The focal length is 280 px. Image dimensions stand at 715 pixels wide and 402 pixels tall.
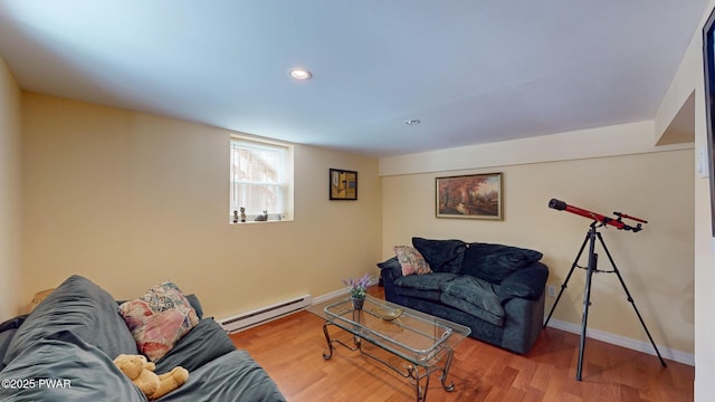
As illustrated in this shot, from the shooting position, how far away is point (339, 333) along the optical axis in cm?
283

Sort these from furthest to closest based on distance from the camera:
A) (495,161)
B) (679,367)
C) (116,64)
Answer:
(495,161), (679,367), (116,64)

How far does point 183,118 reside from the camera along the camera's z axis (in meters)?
2.53

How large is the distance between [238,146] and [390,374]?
106 inches

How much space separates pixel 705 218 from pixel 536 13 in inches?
42.7

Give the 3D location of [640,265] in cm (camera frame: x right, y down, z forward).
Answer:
(258, 58, 254)

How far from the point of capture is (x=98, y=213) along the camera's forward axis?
2.20 m

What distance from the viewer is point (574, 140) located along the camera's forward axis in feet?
9.36

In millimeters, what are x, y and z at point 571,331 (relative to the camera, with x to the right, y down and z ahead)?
(2213, 1346, 2889)

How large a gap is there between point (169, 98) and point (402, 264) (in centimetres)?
280

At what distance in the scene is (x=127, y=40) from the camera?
1.30 meters

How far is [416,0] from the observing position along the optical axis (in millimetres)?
1048

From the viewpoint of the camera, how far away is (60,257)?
6.72 feet

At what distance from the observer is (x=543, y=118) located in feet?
8.05

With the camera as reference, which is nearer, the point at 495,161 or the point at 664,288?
the point at 664,288

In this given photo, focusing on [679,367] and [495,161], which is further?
[495,161]

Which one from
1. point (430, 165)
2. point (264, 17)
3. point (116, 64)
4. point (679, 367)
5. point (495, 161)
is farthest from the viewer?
point (430, 165)

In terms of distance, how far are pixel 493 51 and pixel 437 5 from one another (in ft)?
1.63

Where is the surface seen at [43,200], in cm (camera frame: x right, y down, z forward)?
(-222, 0, 197)

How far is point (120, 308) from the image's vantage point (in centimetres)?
169

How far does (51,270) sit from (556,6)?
3368mm

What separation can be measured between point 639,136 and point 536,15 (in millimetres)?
2294

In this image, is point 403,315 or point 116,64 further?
point 403,315
